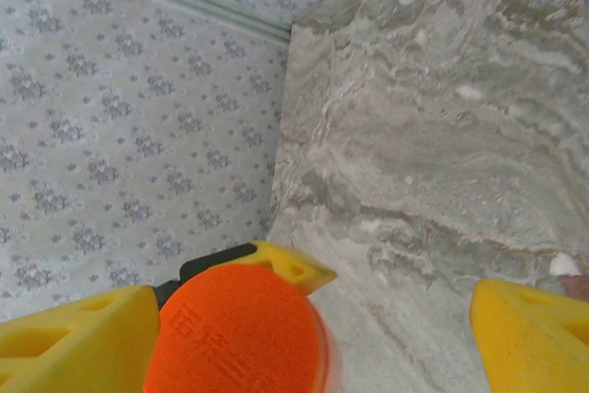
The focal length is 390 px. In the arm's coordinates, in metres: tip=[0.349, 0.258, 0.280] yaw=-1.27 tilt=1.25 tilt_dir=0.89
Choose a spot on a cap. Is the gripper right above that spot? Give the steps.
Cap: at (234, 334)
Where the gripper would land: right of the image
Error right in the image ≈ -0.025 m
Error up in the image ≈ -0.007 m
Image right, in the arm's axes = (cos(yaw), sin(yaw)) = (cos(-1.27), sin(-1.27)) = (0.296, -0.955)
Image up, in the arm's axes = (-sin(yaw), cos(yaw)) = (0.955, 0.296)
Move = error right · image right + error up · image up = -0.025 · (0.296, -0.955) + (-0.007) · (0.955, 0.296) = (-0.014, 0.022) m
Target = tip + move = (0.349, 0.258) + (-0.014, 0.022) = (0.335, 0.280) m
Length of the move = √((-0.014)² + 0.022²) = 0.026 m
Lined up (within 0.02 m)? 0.026 ≥ 0.02, so no
